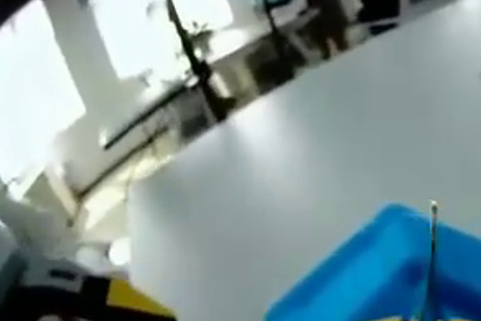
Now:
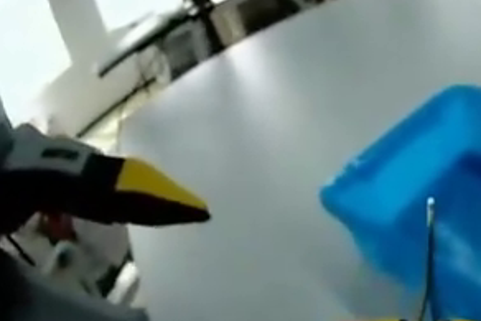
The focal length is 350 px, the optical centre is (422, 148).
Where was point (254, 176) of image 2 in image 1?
[238, 271]
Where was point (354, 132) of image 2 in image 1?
[325, 230]
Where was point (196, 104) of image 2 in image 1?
[193, 183]
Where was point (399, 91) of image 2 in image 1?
[370, 182]
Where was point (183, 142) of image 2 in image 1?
[181, 226]
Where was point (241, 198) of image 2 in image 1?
[227, 292]
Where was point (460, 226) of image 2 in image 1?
out of view
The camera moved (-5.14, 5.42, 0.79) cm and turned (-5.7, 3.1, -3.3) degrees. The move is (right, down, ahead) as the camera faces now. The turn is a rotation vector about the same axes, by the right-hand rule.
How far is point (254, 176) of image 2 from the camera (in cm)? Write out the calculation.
In image 1: (238, 271)
Lens distortion: too large to triangulate
Depth ~ 27.9 cm
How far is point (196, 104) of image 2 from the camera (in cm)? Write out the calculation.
In image 1: (193, 183)
Lens distortion: too large to triangulate
Depth ~ 43.7 cm
